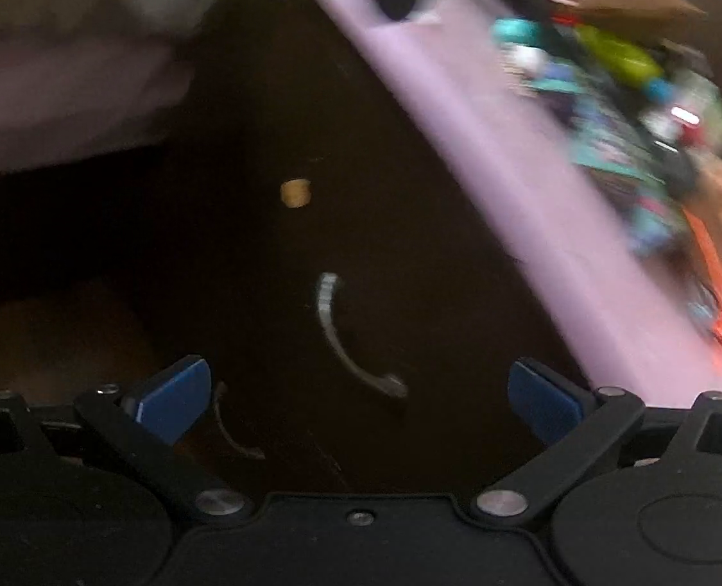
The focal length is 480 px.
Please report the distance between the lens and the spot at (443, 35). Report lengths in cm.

Depth: 22.7 centimeters.

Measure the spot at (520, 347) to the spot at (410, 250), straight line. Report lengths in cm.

roughly 7.2 centimeters

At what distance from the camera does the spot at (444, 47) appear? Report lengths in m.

0.218 meters, roughly.

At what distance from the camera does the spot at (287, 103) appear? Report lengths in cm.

Looks like 26.0 centimeters.

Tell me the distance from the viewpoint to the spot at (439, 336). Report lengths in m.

I'd estimate 0.238 meters.

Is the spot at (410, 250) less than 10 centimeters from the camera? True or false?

false

